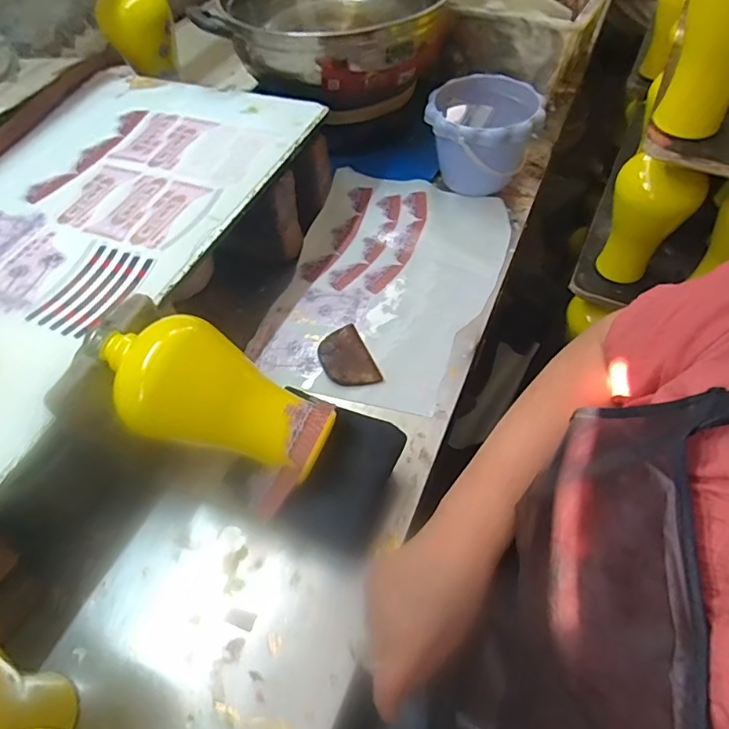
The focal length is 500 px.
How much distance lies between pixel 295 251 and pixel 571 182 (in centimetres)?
77.2

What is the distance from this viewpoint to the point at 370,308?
25.82 inches

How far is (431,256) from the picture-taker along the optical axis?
2.330 ft

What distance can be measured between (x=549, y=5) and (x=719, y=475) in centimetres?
115.4

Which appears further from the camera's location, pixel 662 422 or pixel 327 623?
pixel 327 623

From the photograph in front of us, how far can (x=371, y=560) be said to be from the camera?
0.447 m

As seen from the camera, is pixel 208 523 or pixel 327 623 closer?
pixel 327 623

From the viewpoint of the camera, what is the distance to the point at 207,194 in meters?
0.600

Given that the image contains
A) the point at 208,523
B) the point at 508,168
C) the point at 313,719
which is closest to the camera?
the point at 313,719

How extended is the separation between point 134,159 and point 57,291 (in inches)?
9.32

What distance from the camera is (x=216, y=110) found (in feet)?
2.376

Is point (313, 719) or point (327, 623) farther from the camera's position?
point (327, 623)

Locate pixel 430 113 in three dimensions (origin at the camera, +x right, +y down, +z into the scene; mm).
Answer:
(96, -357, 742)

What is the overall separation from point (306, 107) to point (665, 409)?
632 mm

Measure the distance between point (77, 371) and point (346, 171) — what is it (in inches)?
21.64

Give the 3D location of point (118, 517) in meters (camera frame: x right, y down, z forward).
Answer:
(-0.252, 0.159, 0.512)

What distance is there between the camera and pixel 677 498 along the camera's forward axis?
8.79 inches

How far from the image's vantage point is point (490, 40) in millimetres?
939

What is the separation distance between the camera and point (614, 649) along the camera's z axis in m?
0.228

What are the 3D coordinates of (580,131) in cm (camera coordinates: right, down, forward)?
(64.0, -68.4, 151.2)

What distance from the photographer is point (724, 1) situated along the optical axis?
18.25 inches

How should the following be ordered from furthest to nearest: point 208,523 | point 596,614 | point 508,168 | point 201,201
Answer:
1. point 508,168
2. point 201,201
3. point 208,523
4. point 596,614

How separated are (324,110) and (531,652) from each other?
0.681 m
